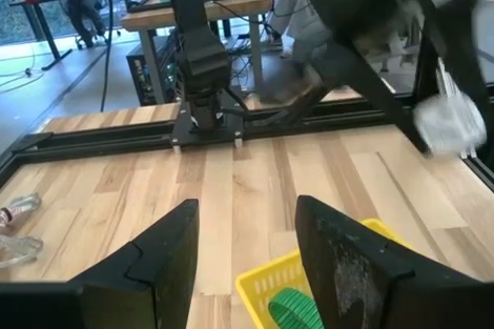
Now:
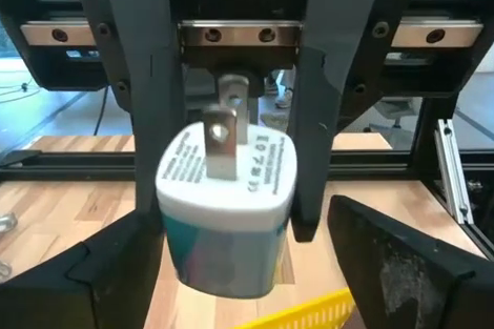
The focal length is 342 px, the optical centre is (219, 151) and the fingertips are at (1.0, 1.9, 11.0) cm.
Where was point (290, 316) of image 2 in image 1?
[287, 262]
